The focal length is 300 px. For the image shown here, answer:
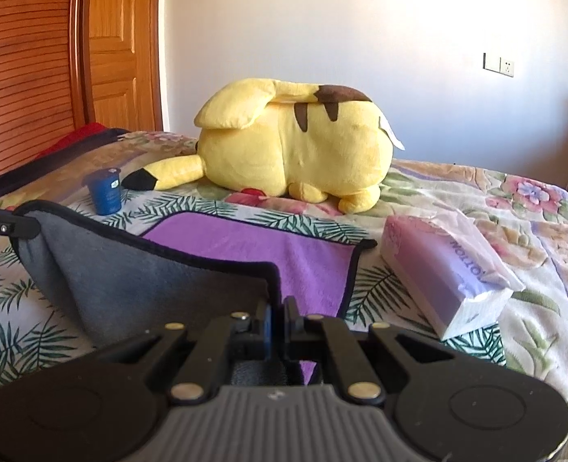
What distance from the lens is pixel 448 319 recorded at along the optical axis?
0.231 m

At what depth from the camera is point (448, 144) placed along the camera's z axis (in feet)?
4.148

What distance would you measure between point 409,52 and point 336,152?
1.072 m

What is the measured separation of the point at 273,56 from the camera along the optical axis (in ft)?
4.488

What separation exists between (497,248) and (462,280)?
266 mm

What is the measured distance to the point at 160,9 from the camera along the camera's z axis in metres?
1.374

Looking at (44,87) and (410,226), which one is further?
(44,87)

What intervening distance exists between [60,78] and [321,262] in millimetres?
907

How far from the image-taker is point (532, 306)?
28.4 centimetres

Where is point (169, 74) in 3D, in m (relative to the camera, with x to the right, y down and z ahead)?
(-0.711, -0.980, 1.608)

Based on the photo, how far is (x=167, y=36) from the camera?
148.5 cm

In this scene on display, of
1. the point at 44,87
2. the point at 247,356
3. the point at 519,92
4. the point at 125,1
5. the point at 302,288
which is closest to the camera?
the point at 247,356

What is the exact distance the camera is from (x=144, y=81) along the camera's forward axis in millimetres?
1507

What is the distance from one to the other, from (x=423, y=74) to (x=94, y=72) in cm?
159.9

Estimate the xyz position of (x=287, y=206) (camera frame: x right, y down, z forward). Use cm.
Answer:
(0.6, -4.2, 50.4)

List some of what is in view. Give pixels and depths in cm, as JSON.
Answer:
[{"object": "pink tissue pack", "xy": [447, 266], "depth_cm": 24.6}]

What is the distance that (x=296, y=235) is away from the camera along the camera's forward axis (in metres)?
0.391

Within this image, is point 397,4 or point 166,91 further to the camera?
point 166,91
